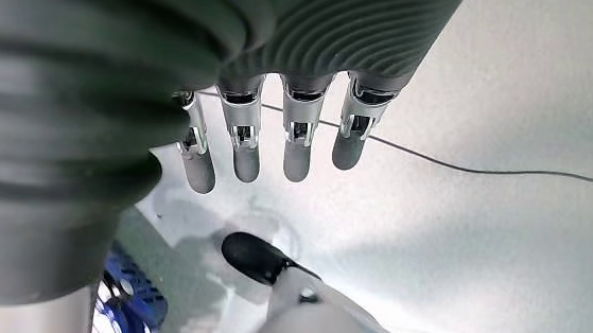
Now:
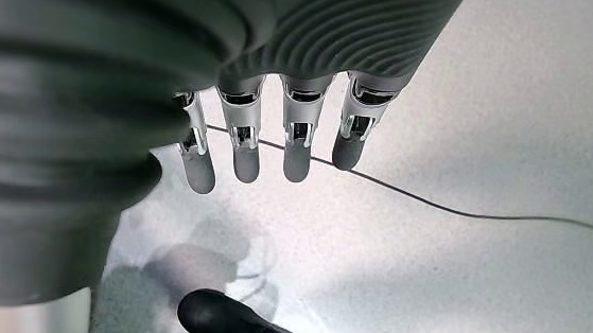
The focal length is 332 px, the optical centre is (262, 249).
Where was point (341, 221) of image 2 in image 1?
[355, 178]
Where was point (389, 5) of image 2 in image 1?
on the gripper
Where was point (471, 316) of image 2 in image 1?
[470, 259]
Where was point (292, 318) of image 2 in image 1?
[313, 262]
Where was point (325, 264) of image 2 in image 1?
[341, 216]
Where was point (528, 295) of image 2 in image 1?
[525, 241]
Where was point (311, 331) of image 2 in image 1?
[329, 273]
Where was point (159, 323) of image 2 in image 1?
[205, 263]
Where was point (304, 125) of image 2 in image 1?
on the gripper
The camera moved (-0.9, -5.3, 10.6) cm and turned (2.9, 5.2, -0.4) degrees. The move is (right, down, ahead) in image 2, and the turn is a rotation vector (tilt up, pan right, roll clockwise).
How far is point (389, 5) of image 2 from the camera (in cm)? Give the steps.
Same point in image 1: it moves with the camera, so can't triangulate
Depth by eye ≈ 7.1 cm
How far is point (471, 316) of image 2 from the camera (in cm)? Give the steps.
Same point in image 1: (470, 259)
Lens distortion: small
Without the rotation = (470, 259) rotated by (-2.9, -5.2, 0.4) degrees = (431, 276)
Shift in x = 431 - 471 = -40 px
Pixels from centre = 431 - 262 = 169 px
Depth = (focal length * move right - pixels from centre * move ahead) / shift = (332 * (-0.9) - 169 * 10.6) / (-40) = (-298.8 - 1791.4) / (-40) = -2090.2 / (-40) = 52.3 cm
